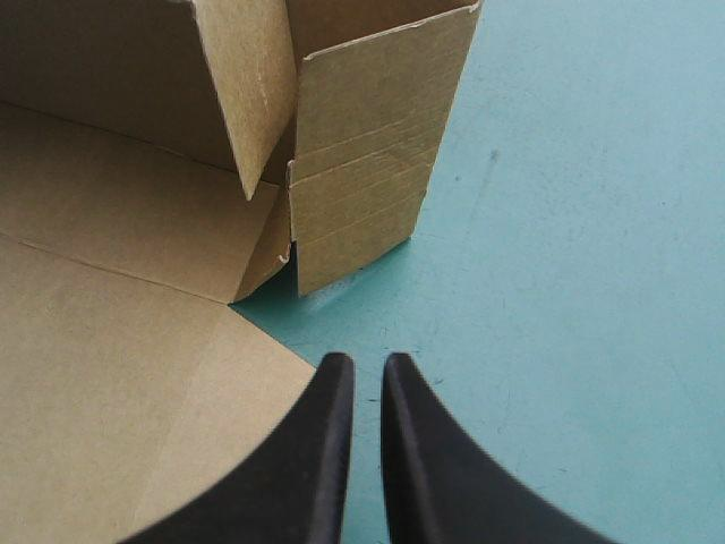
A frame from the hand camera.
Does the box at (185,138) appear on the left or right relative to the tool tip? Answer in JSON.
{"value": "left"}
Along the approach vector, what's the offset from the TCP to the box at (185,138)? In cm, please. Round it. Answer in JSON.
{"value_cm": 29}
